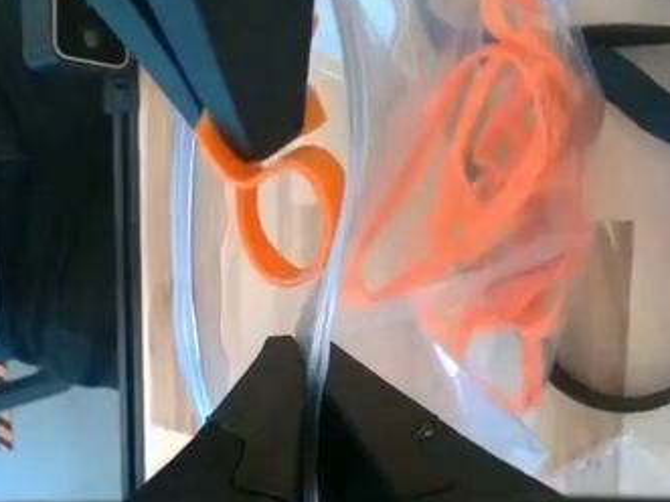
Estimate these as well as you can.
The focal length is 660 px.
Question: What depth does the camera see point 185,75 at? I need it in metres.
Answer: 0.093 m

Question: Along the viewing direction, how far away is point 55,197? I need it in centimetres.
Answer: 62.2 cm

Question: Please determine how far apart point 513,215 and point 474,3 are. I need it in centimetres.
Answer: 7.1 cm

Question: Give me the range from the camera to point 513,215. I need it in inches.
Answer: 8.9 in

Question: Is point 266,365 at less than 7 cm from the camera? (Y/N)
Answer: N

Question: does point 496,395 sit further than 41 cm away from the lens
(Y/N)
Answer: N

